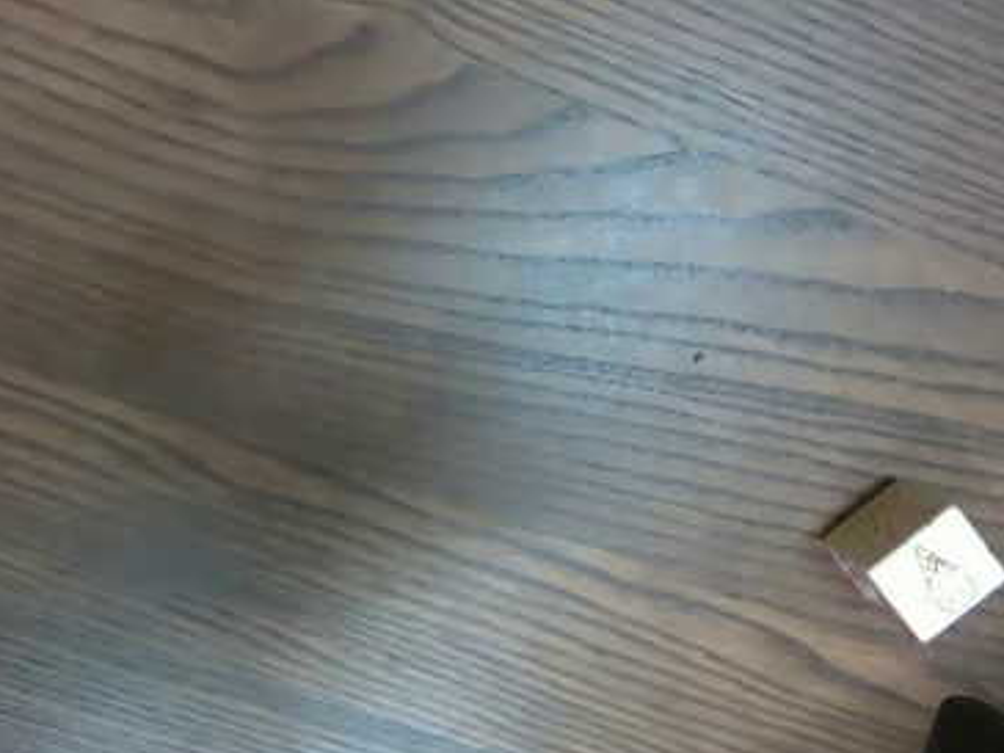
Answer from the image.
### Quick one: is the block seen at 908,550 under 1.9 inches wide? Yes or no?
Yes.

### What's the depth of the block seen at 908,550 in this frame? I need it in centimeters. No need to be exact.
I'd estimate 25 centimeters.

